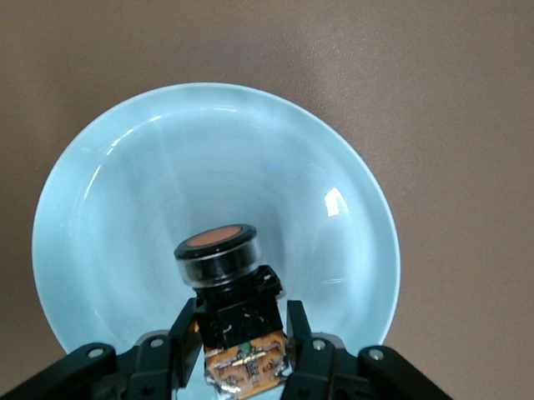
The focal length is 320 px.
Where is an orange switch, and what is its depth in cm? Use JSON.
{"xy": [227, 275], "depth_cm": 12.5}
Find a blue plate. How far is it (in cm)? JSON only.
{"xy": [125, 192], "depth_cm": 16.6}
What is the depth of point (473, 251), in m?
0.168
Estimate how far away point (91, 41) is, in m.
0.158
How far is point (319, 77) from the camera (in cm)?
15.6
